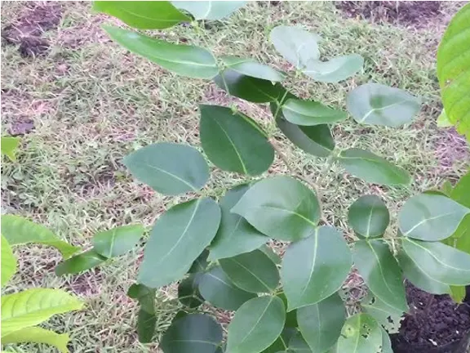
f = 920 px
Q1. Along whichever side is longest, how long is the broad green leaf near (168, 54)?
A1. approximately 11 cm

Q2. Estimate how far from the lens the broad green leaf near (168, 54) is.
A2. approximately 80 cm

